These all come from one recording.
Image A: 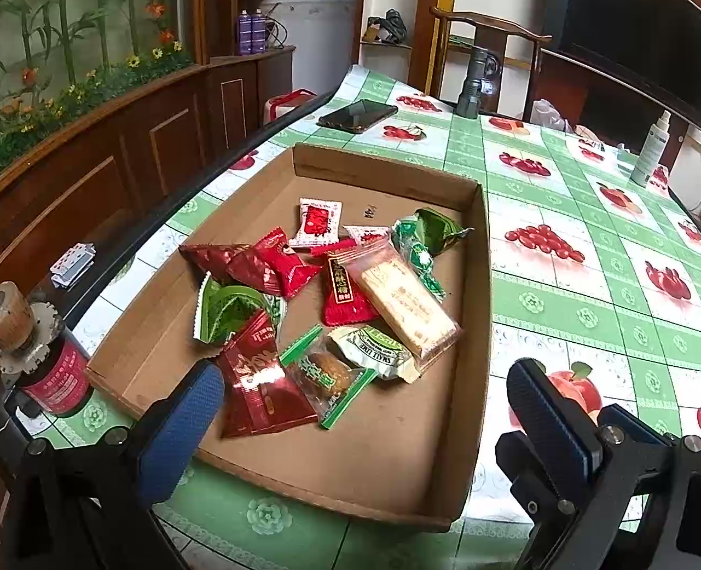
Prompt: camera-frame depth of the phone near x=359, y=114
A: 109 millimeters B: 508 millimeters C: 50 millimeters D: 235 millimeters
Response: B

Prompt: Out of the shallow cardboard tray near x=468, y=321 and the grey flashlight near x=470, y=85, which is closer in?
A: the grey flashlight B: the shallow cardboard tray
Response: B

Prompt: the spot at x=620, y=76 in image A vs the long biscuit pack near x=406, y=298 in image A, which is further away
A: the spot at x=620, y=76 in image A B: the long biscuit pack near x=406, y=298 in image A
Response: A

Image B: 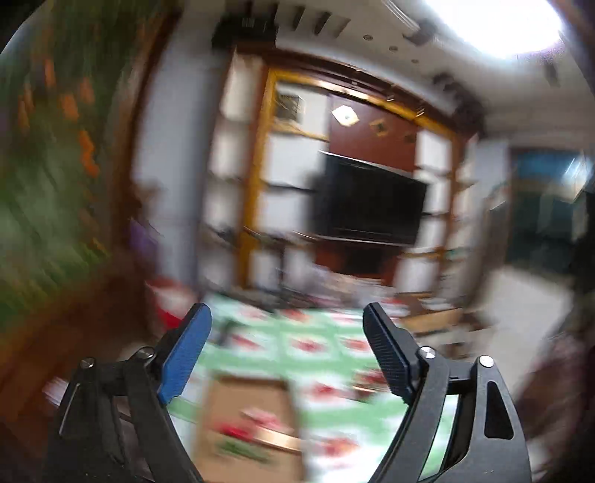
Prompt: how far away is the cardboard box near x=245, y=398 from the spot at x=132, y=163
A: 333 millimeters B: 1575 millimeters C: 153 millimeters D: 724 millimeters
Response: B

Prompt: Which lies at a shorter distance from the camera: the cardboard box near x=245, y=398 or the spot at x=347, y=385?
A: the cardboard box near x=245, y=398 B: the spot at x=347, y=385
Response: A

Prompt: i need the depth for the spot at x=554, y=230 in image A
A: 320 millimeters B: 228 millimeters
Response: A

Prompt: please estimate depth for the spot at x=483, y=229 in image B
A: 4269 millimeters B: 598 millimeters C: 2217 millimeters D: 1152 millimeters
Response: C

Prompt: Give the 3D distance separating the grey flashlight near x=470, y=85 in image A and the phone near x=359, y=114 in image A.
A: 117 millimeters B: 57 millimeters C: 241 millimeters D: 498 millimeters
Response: C

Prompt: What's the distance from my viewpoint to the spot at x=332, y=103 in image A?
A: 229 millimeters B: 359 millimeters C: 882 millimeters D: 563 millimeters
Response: D

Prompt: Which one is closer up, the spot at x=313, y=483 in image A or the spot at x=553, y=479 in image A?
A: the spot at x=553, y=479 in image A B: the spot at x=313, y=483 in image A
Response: A

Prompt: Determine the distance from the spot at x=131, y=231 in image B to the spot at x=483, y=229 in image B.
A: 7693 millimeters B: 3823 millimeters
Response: B

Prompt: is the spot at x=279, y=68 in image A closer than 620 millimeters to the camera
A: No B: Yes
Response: A

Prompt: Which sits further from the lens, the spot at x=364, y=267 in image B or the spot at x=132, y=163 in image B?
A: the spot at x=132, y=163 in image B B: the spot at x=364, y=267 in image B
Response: B

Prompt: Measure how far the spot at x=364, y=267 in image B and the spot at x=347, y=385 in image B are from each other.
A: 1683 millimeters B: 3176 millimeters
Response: A

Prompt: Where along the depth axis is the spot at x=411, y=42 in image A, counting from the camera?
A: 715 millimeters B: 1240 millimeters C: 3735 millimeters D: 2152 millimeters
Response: B

